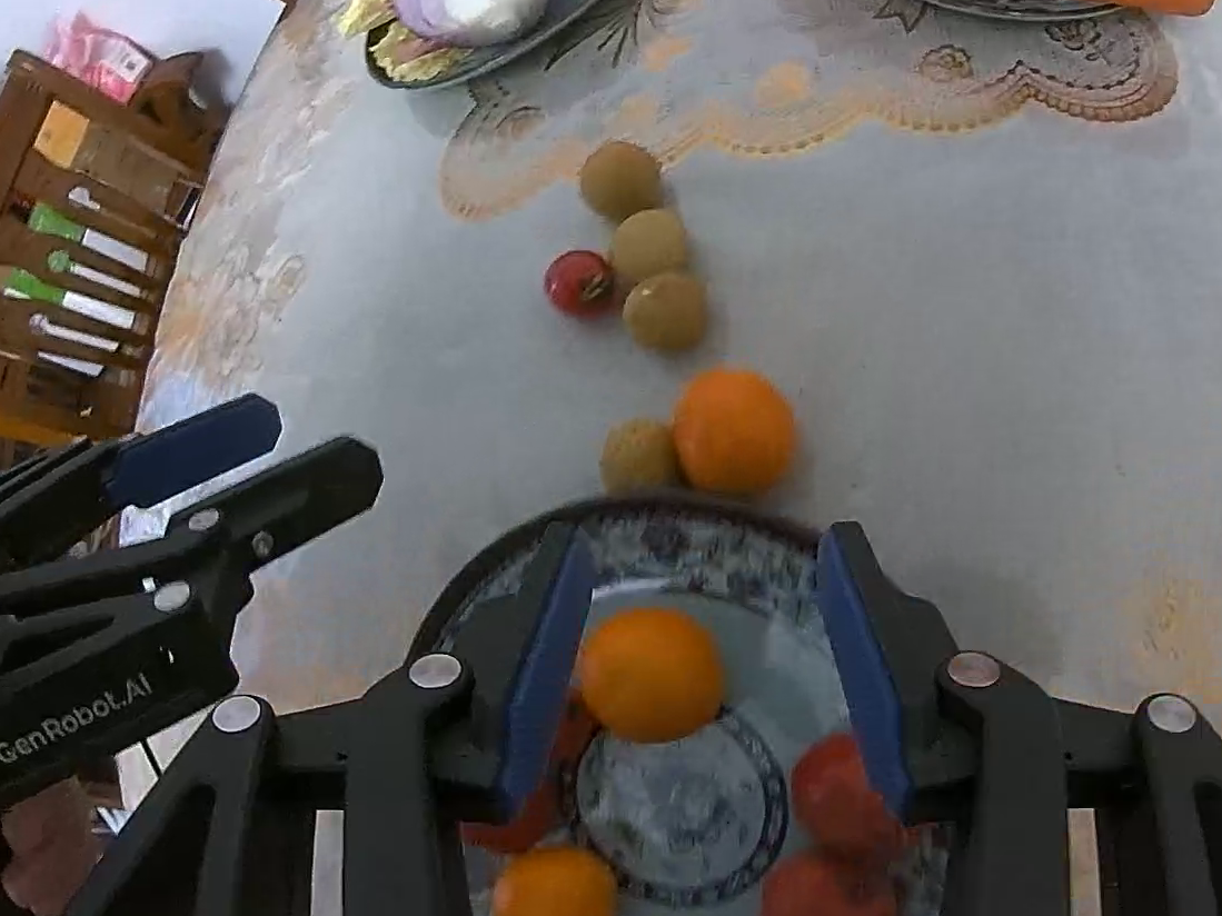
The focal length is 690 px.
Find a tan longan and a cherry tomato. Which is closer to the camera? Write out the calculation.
Tan longan: pixel (639, 456), depth ≈ 18.2 cm
Cherry tomato: pixel (580, 284), depth ≈ 21.0 cm
Depths: 18.2 < 21.0
Closer to the camera: tan longan
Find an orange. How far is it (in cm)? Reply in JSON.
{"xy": [651, 673], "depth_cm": 14.7}
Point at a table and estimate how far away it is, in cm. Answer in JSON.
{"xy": [1095, 342], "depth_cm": 17.2}
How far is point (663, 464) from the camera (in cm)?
18.1
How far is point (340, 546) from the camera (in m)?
0.232
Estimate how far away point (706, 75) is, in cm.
24.8
